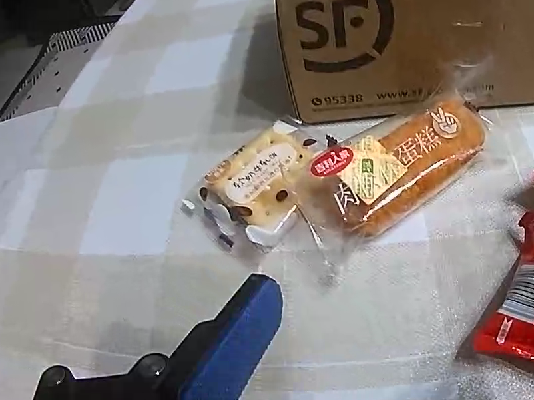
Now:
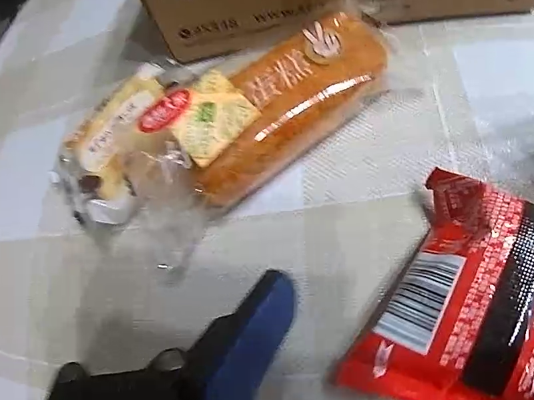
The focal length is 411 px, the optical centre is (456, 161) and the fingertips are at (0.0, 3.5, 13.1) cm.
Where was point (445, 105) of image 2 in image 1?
[521, 172]
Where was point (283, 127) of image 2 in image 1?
[425, 180]
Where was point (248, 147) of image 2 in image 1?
[400, 193]
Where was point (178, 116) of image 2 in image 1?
[344, 166]
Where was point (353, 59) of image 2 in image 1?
[465, 136]
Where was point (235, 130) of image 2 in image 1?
[391, 180]
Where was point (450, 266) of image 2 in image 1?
out of view
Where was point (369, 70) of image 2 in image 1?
[476, 144]
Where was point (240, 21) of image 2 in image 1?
[364, 97]
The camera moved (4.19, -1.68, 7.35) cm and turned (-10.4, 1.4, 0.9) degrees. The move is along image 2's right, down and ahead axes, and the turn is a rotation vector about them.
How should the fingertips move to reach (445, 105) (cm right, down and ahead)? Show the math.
In image 1: (521, 172)
Lens distortion: small
Corrected for the turn = (521, 172) rotated by (10.4, -1.4, -0.9) degrees = (511, 96)
Disparity in x = 511 - 445 = 66 px
Pixels from centre = 511 - 456 = 55 px
Depth = (focal length * move right - pixels from centre * move ahead) / disparity = (411 * 4.19 - 55 * 7.35) / 66 = (1722.09 - 404.25) / 66 = 1317.84 / 66 = 20.0 cm
Right of the camera = (x - centre x) * depth / focal length = (445 - 456) * 20.0 / 411 = -0.5 cm
Down from the camera = (y - centre y) * depth / focal length = (105 - 161) * 20.0 / 411 = -2.7 cm
Offset = (right, down, depth) - fingertips = (-0.5, -2.7, 20.0) - (0.0, 3.5, 13.1) = (-0.5, -6.2, 6.9) cm
Would closing now pinch that exact spot? no
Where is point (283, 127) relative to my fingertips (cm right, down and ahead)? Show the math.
In image 1: (425, 180)
Lens distortion: too large to triangulate
Depth by eye ≈ 14.8 cm
Right of the camera ≈ -6.6 cm
Down from the camera ≈ -1.3 cm
Offset = (right, down, depth) - fingertips = (-6.6, -1.3, 14.8) - (0.0, 3.5, 13.1) = (-6.6, -4.8, 1.7) cm
Would closing now pinch that exact spot? no
